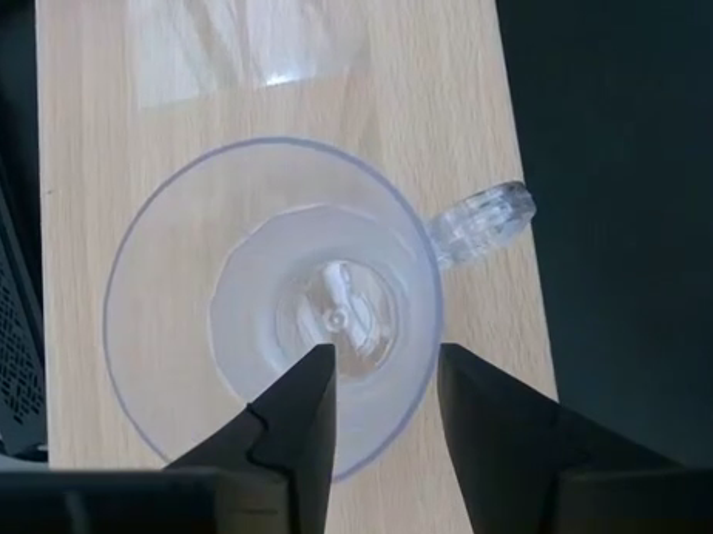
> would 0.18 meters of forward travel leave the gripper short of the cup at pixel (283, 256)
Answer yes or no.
no
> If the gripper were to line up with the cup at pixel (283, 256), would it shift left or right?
Hmm, left.
